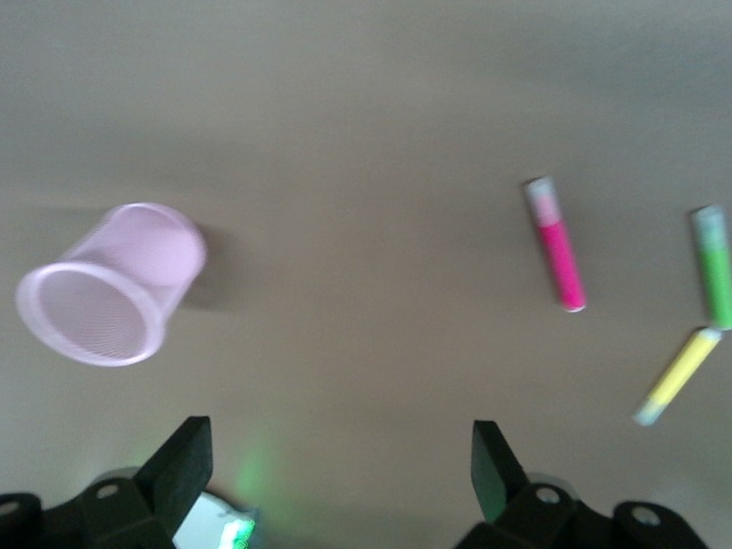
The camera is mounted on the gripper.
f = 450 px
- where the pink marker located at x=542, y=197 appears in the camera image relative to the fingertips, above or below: Above.
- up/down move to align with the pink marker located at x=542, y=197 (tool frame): Up by 4.3 inches.
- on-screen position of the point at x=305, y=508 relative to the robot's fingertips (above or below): Below.
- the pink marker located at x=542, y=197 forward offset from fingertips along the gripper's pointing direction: 7.3 inches.
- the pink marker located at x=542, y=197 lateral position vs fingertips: Right by 5.6 inches.
